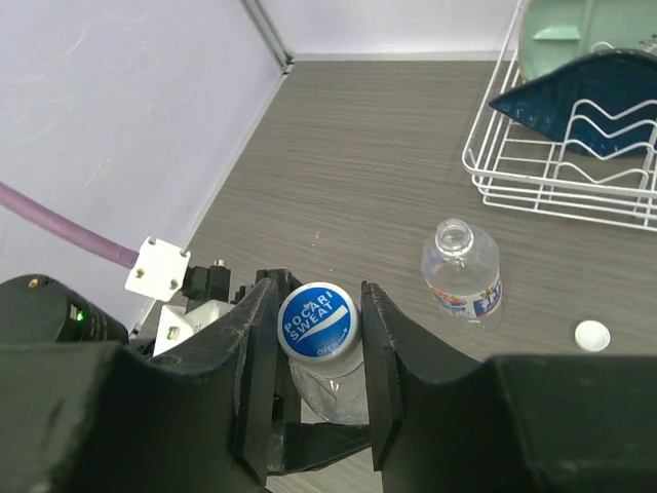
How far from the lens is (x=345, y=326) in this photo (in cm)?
12.8

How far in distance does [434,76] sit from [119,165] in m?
0.55

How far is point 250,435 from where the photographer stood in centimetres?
9.0

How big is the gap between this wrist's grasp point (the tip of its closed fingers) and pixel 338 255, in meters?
0.44

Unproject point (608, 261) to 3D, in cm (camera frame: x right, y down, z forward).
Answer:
(31.5, 1.7, 45.0)

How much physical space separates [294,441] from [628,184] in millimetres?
496

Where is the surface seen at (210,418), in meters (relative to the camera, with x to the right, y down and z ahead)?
(-0.018, 0.026, 0.059)

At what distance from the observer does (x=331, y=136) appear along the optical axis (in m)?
0.71

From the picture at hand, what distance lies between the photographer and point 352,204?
62.2cm

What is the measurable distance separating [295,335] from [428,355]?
5.8 cm

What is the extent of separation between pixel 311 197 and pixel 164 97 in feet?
1.03

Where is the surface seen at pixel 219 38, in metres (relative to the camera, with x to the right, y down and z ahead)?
(-0.210, -0.392, 0.755)

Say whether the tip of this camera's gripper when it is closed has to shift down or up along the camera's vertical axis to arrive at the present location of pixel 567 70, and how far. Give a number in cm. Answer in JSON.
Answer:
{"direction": "up", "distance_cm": 20.2}

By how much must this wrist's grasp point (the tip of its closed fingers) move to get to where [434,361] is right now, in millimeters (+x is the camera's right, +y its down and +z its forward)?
(23, 5, -71)

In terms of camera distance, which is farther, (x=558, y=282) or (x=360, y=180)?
(x=360, y=180)

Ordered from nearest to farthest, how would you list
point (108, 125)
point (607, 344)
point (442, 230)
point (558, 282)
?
point (442, 230) → point (607, 344) → point (558, 282) → point (108, 125)

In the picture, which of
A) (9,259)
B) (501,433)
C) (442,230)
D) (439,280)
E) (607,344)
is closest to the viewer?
(501,433)

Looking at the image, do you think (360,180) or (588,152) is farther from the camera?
(360,180)

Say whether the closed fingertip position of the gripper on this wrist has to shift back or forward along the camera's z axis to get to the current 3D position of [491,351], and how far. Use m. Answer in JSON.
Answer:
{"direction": "forward", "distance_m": 0.306}

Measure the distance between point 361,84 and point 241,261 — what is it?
1.272ft

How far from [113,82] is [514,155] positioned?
1.982 ft

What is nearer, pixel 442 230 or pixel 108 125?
pixel 442 230

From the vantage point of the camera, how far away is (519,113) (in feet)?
1.62

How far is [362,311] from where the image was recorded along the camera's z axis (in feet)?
0.47

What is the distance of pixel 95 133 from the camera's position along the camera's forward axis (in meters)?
0.61

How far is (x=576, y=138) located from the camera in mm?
480

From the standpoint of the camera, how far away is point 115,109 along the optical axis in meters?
0.63
